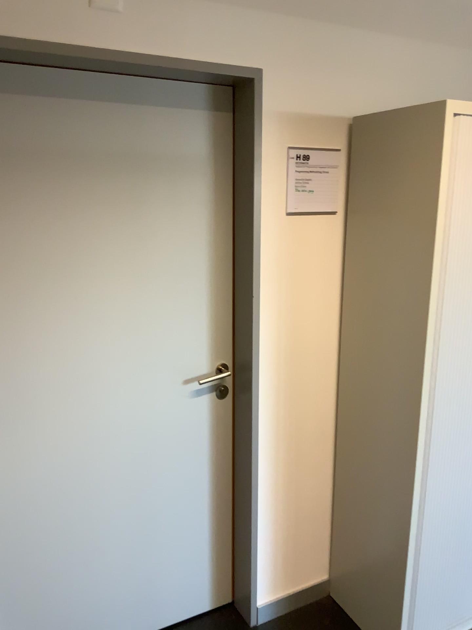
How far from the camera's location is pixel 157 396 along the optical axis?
5.98 feet

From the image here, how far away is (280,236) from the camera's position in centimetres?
178

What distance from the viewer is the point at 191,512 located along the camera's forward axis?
199 centimetres

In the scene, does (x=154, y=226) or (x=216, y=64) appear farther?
(x=154, y=226)

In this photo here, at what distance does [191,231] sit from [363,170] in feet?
2.02

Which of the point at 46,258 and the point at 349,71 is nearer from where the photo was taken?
the point at 46,258

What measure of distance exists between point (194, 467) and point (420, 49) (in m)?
1.74

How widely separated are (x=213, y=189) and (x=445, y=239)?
0.76m

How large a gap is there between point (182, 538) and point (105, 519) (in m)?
0.33

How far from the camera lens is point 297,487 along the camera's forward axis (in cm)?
203

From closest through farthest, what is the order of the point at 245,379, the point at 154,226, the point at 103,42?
the point at 103,42
the point at 154,226
the point at 245,379

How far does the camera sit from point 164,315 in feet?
5.82

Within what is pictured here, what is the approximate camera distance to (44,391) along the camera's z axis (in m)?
1.64

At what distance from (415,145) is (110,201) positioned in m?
0.93

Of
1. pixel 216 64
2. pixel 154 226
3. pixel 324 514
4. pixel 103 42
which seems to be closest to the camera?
pixel 103 42

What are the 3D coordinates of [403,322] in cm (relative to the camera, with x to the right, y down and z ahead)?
(54, 5, 167)

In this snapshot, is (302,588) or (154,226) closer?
(154,226)

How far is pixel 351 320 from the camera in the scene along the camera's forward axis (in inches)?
73.9

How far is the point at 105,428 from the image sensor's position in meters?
1.76

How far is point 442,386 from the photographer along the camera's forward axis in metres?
1.67

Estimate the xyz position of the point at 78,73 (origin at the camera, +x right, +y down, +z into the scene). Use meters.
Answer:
(-0.44, -0.66, 1.48)

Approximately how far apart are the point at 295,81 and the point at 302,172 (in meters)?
0.29

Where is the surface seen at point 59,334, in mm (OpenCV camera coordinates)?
(-547, 83, 1624)
